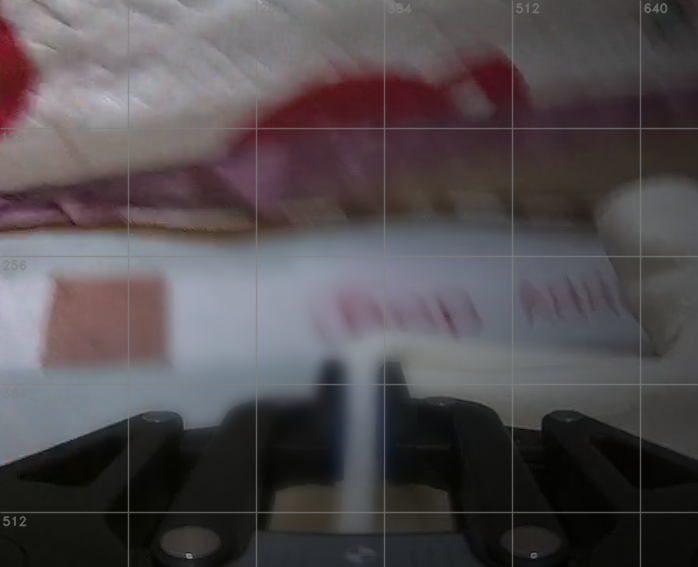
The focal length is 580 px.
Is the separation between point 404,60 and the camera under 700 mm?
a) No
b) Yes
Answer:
b
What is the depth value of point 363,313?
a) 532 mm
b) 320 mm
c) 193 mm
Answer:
b
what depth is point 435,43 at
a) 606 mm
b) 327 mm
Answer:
b
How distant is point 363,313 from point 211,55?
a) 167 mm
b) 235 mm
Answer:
a
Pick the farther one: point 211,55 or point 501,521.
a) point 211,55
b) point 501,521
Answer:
a
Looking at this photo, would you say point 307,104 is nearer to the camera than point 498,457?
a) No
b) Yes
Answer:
a
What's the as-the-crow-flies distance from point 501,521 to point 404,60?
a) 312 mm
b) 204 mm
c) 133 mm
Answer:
a
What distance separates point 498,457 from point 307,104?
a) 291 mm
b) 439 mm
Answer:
a
